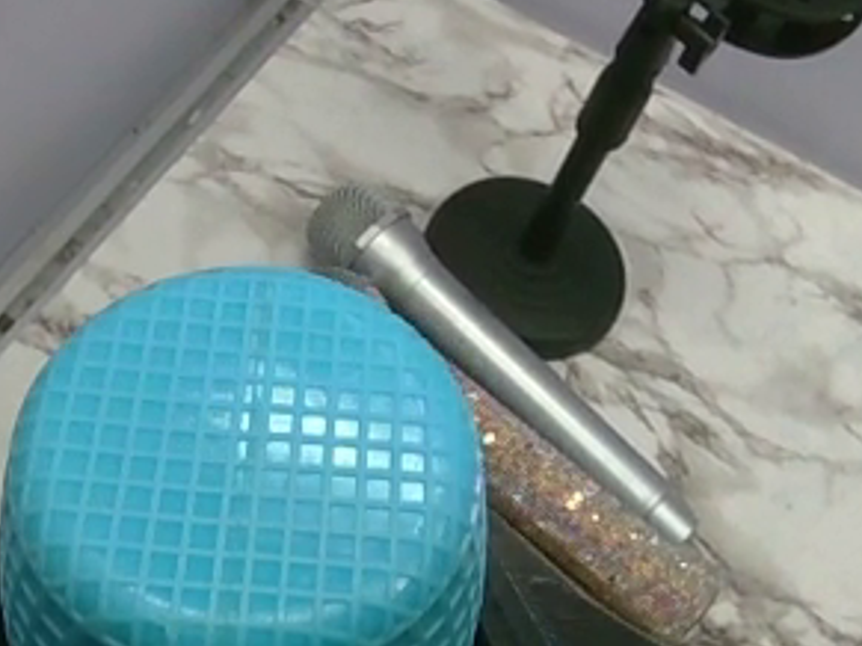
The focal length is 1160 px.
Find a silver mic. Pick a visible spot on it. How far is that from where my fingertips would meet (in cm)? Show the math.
Where the fingertips would meet: pixel (266, 534), depth ≈ 14.9 cm
Silver mic: pixel (356, 232), depth ≈ 55.3 cm
Ahead = object depth - fingertip depth = 55.3 - 14.9 = 40.4 cm
Right of the fingertips ≈ 2.6 cm
Down from the fingertips ≈ -9.2 cm
Straight-line distance = √(ahead² + right² + down²) = √(40.4² + 2.6² + (-9.2)²) = 41.5 cm
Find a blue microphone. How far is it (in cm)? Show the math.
Pixel: (244, 520)
Opposite edges: (10, 637), (472, 637)
Size in the image = 472 - 10 = 462 px
True size ≈ 4.1 cm
Depth = focal length · true size / size in the image = 1160 · 4.1 / 462 = 10.3 cm
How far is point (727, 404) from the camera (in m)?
0.600
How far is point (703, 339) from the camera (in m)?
0.619
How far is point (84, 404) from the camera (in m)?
0.105
